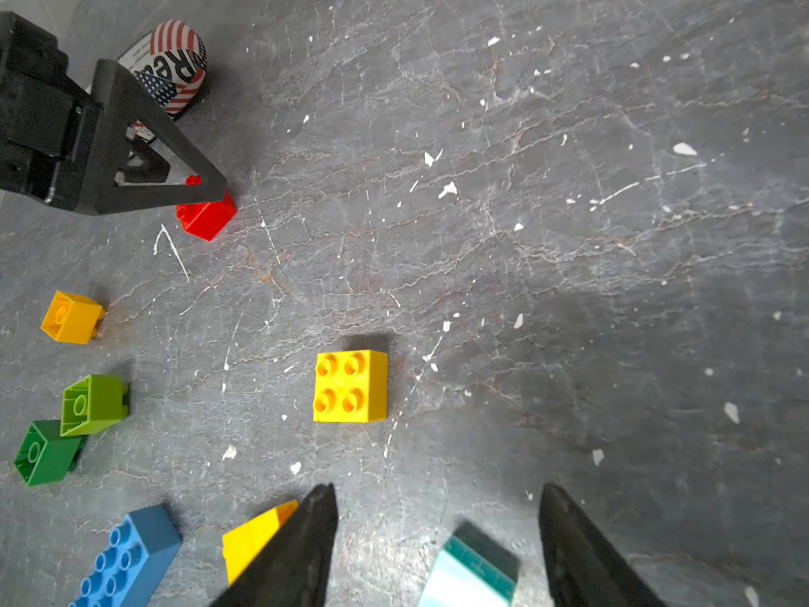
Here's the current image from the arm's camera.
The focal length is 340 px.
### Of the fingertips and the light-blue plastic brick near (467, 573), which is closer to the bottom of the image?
The light-blue plastic brick near (467, 573) is nearer the bottom of the image than the fingertips.

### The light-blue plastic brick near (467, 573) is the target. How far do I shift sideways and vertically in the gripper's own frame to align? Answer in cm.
To center the light-blue plastic brick near (467, 573) on the tool axis, the gripper moves 1.0 cm to the right and 6.3 cm down.

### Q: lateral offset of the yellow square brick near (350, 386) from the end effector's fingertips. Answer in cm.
The arm's lateral step to align the jaws with the yellow square brick near (350, 386) is 4.5 cm to the left.

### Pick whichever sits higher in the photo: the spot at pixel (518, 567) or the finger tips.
The finger tips are higher in the photo.

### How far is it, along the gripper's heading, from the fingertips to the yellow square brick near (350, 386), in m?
Projected onto the approach axis, the distance from the fingertips to the yellow square brick near (350, 386) comes to 0.070 m.

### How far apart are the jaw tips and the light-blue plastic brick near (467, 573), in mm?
The separation between the fingertips and the light-blue plastic brick near (467, 573) measures 65 mm.

